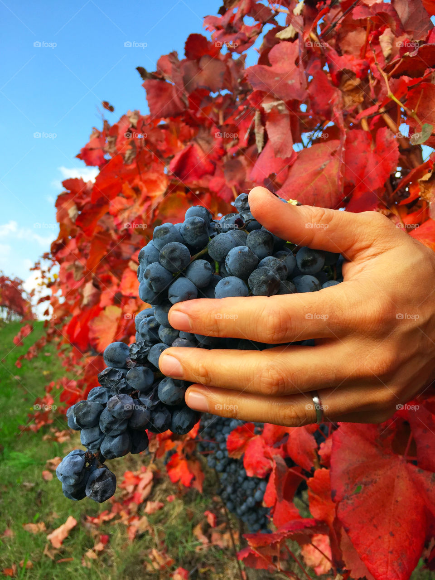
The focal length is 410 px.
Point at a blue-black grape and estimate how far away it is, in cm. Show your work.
Pixel: (101, 485)
Endpoints: (94, 500), (107, 468)
Span in pixels = √((107 - 94)² + (500 - 468)²) = 35 px
Physical span ≈ 1.5 cm
Depth = focal length · physical span / span in pixels = 410 · 1.5 / 35 = 17.6 cm
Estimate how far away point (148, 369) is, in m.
0.193
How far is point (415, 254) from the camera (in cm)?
18.4
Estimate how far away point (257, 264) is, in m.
0.178
